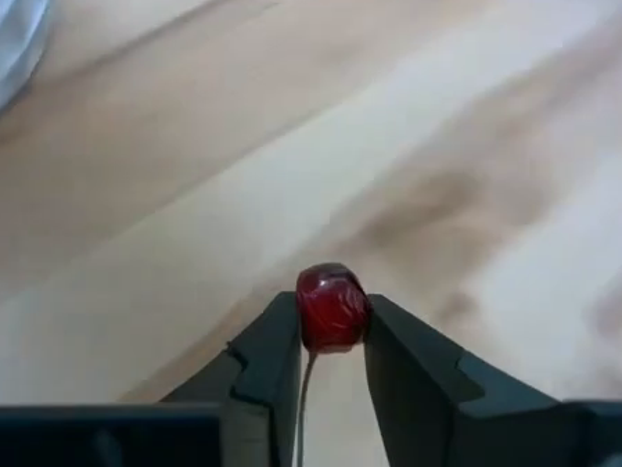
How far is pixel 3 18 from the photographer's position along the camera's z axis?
0.110 metres

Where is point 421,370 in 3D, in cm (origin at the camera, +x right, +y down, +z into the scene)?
(1.7, 2.1, 7.0)

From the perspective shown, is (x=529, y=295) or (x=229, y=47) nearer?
(x=229, y=47)

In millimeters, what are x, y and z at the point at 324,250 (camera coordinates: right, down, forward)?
(5, 6, 168)

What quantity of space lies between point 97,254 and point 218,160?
0.171ft

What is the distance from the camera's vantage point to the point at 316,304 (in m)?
0.100

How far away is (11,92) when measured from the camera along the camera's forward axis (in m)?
0.134

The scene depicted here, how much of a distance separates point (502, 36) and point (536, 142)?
5.1cm

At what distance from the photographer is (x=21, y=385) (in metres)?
0.132

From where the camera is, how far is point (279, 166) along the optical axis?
0.167 metres

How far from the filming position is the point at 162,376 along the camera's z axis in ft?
0.477

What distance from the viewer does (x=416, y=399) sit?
0.073 m

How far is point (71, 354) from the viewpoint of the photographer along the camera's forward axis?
138 millimetres

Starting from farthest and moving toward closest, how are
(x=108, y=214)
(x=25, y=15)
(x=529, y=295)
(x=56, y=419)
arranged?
(x=529, y=295) > (x=108, y=214) > (x=25, y=15) > (x=56, y=419)

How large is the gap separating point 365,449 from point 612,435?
0.143m

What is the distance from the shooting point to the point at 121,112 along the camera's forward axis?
0.496ft

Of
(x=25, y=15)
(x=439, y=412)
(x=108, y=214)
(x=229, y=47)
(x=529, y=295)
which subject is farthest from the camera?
(x=529, y=295)

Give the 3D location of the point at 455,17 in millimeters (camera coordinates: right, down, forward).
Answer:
(63, -95, 200)

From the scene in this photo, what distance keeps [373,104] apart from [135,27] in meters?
0.094

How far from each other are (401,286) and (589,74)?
146mm

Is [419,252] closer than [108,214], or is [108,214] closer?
[108,214]

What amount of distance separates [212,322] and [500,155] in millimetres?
141

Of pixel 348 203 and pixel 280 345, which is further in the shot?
pixel 348 203
